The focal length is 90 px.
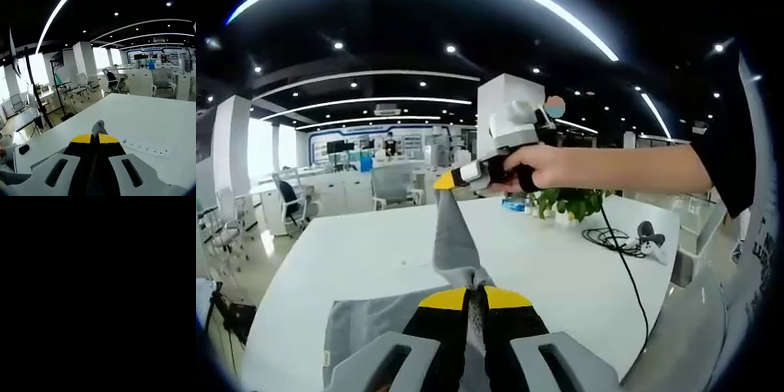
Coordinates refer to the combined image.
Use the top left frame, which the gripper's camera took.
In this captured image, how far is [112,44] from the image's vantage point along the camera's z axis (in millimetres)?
5154

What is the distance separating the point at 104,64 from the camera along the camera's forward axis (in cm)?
537.1

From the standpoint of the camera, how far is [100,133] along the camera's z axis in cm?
11.4

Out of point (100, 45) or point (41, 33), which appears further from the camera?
point (100, 45)

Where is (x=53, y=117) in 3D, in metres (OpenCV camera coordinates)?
(-1.290, 0.593, 2.262)

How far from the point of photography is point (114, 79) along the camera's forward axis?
8.028ft

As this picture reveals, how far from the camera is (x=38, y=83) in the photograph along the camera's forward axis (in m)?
2.517

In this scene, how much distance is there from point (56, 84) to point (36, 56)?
11.096 feet

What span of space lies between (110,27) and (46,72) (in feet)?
12.567

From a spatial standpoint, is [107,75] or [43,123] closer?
[43,123]

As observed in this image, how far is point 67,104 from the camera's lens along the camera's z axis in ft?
10.104

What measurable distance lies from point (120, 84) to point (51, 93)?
1.814m

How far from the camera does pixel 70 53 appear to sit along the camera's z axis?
4419 mm

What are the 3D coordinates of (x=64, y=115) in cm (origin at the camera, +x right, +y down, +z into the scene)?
(-93.6, 50.4, 226.4)

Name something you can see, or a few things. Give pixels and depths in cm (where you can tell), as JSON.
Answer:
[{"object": "table", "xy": [170, 118]}, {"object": "white power strip", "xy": [145, 148], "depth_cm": 30.6}]

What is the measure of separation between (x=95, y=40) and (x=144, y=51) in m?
3.417

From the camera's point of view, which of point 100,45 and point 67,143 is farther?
point 100,45

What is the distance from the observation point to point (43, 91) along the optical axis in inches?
97.02
